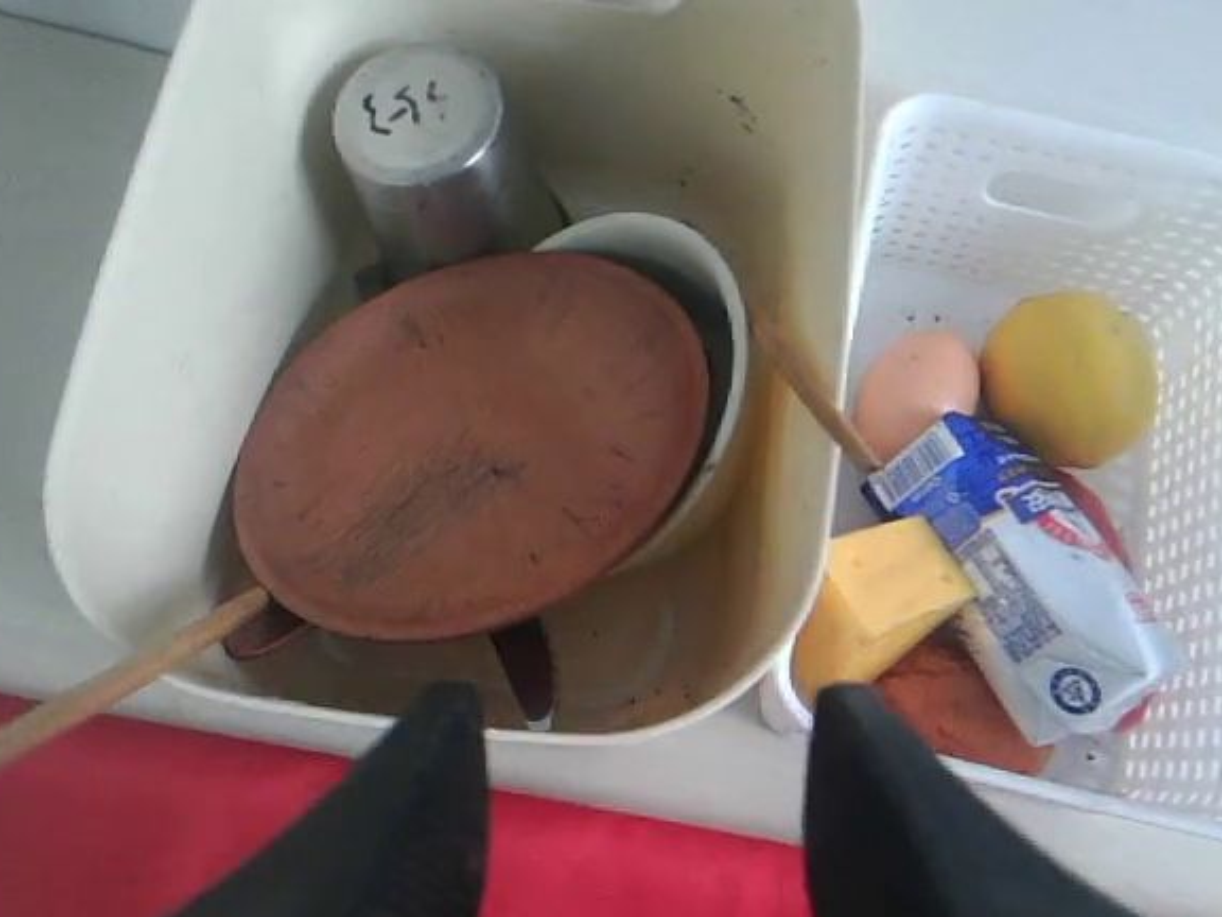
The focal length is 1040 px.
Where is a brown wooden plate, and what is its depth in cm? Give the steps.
Position in the image: (474, 444)
Edges: (245, 560), (697, 334)
Size in pixels = √((697 − 245)² + (560 − 334)²) = 505 px
Real size ≈ 14.6 cm
Depth = focal length × real size / size in pixels = 1040 × 14.6 / 505 = 30.1 cm
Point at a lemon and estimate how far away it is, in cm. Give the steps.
Position in the image: (1070, 376)
Edges: (1005, 314), (1144, 435)
Size in pixels = √((1144 − 1005)² + (435 − 314)²) = 184 px
Real size ≈ 6.2 cm
Depth = focal length × real size / size in pixels = 1040 × 6.2 / 184 = 35.0 cm
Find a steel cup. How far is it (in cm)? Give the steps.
Position in the image: (419, 139)
Edges: (356, 188), (515, 121)
Size in pixels = √((515 − 356)² + (188 − 121)²) = 173 px
Real size ≈ 5.5 cm
Depth = focal length × real size / size in pixels = 1040 × 5.5 / 173 = 33.1 cm
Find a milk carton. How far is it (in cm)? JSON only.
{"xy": [1040, 584], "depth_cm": 31.4}
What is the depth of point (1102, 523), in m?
0.353
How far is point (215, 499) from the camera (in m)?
0.313
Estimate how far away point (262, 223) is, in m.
0.327
